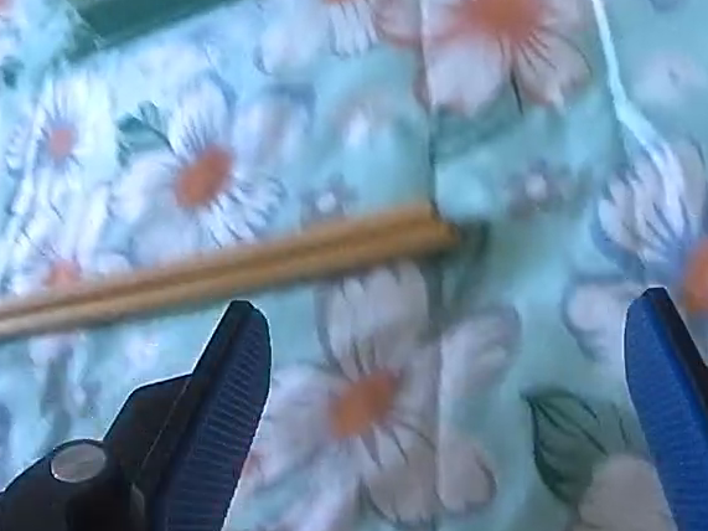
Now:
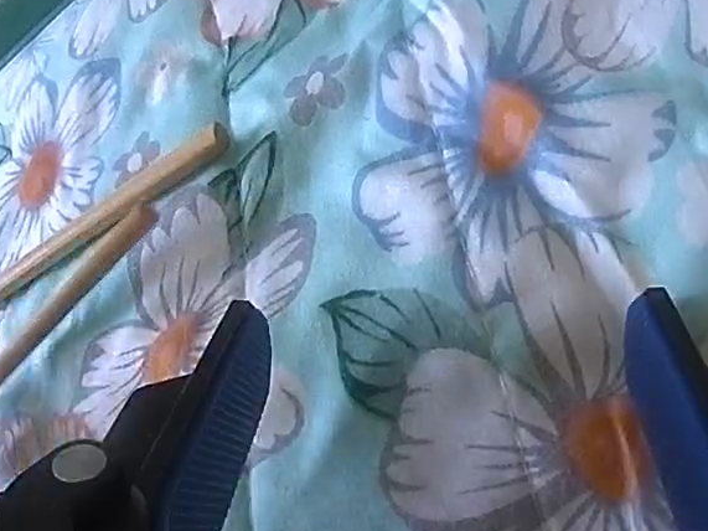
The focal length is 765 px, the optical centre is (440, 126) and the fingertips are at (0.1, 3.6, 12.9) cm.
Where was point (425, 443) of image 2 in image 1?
[601, 529]
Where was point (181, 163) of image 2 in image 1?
[389, 224]
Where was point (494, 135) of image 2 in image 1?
[696, 280]
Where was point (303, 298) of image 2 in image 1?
[504, 384]
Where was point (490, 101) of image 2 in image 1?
[699, 250]
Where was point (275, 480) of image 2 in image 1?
out of view
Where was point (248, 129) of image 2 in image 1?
[463, 212]
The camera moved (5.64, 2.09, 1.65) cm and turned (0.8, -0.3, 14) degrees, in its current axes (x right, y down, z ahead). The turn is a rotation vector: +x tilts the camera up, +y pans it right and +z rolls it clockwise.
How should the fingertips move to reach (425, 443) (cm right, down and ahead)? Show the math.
In image 1: (601, 529)
Lens distortion: too large to triangulate
Estimated depth ≈ 12.2 cm
Right of the camera ≈ -0.2 cm
Down from the camera ≈ 5.4 cm
From the fingertips = (right, down, depth) − fingertips = (-0.2, 5.4, 12.2) − (0.1, 3.6, 12.9) = (-0.3, 1.8, -0.7) cm
Is that point where the fingertips would close? maybe
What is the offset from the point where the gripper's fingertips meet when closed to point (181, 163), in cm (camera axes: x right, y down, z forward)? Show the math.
In image 1: (389, 224)
Lens distortion: small
Corrected for the turn = (389, 224) rotated by (-0.8, 0.3, -14) degrees = (419, 244)
Parallax in x = 419 − 181 = 238 px
Pixels from centre = 419 − 440 = -21 px
Depth = (focal length × move right − pixels from centre × move ahead) / parallax = (765 × 5.64 − (-21) × 1.65) / 238 = (4314.6 − (-34.65)) / 238 = 4349.25 / 238 = 18.3 cm
Right of the camera ≈ -6.4 cm
Down from the camera ≈ 0.9 cm
From the fingertips = (right, down, depth) − fingertips = (-6.4, 0.9, 18.3) − (0.1, 3.6, 12.9) = (-6.5, -2.7, 5.4) cm
Is that point where the fingertips would close? no
